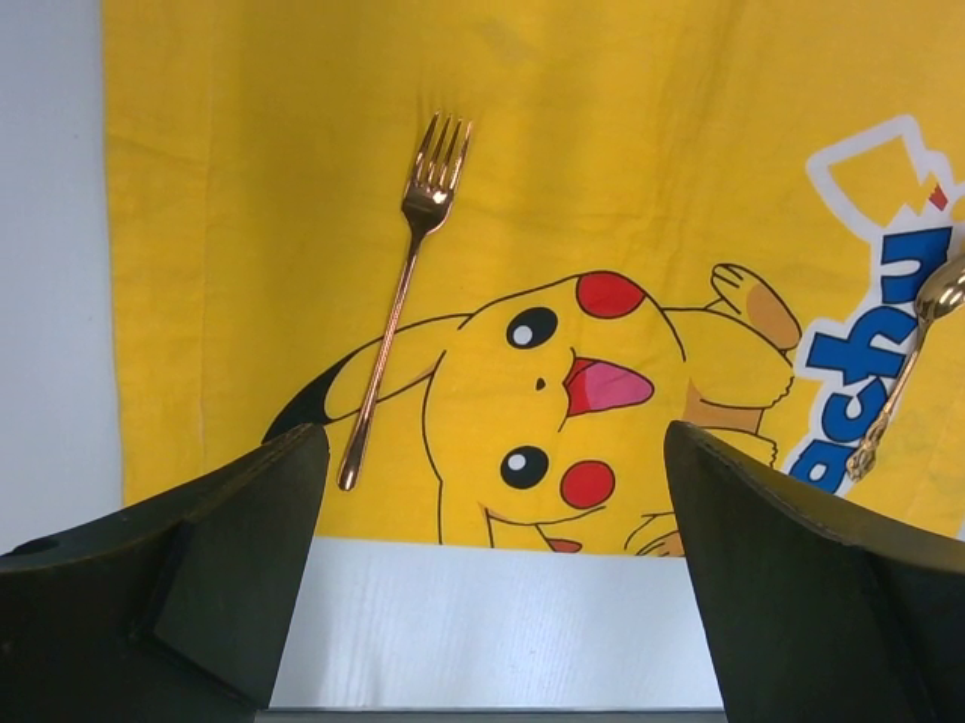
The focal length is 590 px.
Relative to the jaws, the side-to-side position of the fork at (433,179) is 3.1cm to the left.
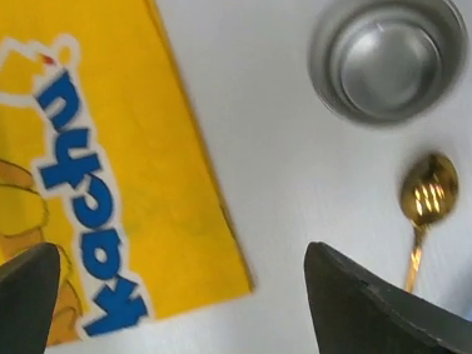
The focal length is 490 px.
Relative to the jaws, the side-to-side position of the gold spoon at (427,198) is 15.4cm to the right.
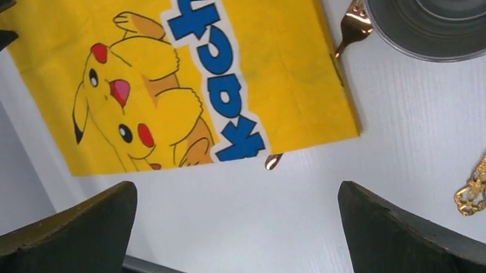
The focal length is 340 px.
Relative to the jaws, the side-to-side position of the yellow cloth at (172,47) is 7.4cm to the left.
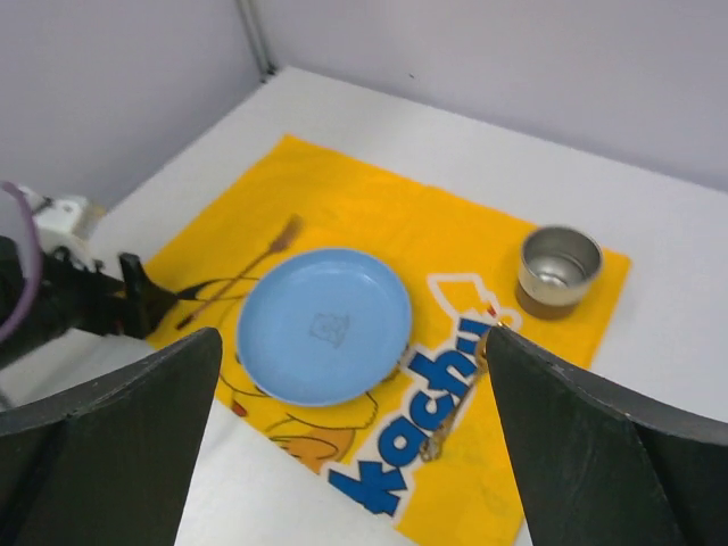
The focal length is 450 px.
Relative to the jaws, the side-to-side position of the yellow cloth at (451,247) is 11.5cm to the right.
